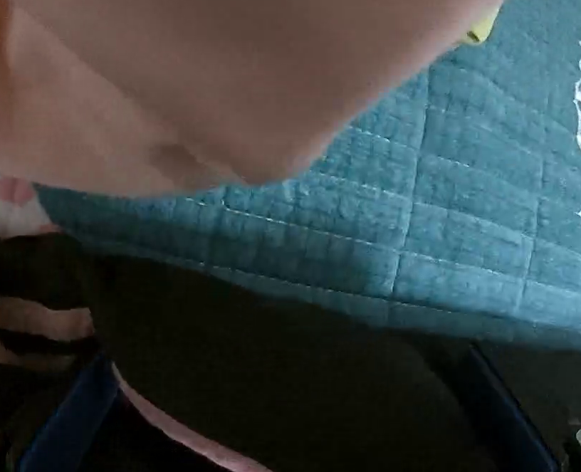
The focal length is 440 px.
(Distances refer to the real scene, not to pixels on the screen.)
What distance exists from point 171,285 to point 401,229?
0.237 feet

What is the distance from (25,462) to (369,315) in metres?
0.105

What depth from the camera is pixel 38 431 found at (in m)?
0.070

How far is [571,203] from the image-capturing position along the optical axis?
15.8 cm

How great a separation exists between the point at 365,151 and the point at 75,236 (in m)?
0.089

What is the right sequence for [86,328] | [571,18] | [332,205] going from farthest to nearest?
1. [571,18]
2. [332,205]
3. [86,328]

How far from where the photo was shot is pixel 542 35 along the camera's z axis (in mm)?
153

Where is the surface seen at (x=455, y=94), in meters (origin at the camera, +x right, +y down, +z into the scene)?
(0.058, -0.049, 0.139)

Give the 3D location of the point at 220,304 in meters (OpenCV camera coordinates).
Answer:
(-0.018, 0.017, 0.107)

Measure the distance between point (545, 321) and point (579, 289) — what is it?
2.6 cm

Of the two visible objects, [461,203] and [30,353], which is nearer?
[30,353]

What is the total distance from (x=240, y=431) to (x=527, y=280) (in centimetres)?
12.3

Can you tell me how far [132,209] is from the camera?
0.371ft

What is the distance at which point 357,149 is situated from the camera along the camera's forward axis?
0.129 metres

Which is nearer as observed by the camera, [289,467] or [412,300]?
[289,467]

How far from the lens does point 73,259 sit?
104 millimetres

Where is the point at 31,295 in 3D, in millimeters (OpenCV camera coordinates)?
(-70, 16, 103)

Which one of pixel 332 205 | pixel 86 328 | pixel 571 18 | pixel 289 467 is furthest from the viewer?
pixel 571 18

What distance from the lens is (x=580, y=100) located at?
160mm

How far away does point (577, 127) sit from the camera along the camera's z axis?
159mm

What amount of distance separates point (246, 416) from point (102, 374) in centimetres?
4.0

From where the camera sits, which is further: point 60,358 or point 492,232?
point 492,232

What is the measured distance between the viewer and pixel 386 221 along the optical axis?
133mm
